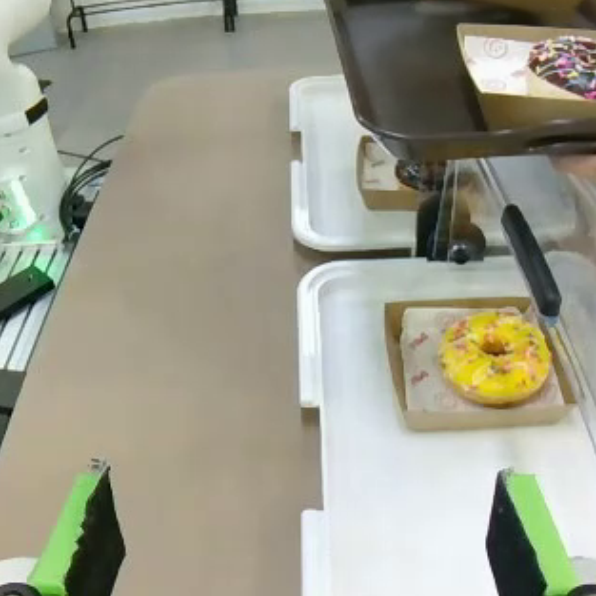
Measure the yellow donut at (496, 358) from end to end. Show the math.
Physical size: about 9.2 cm
Edges: (440, 358), (551, 358)
Apparent size = 551 - 440 = 111 px
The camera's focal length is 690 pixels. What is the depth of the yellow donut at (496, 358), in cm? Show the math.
Depth = focal length * physical size / apparent size = 690 * 9.2 / 111 = 57.2 cm
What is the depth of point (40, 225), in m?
1.040
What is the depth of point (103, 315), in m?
0.672
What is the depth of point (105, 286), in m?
0.708
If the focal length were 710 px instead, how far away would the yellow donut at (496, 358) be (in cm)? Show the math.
Depth = focal length * physical size / apparent size = 710 * 9.2 / 111 = 58.8 cm
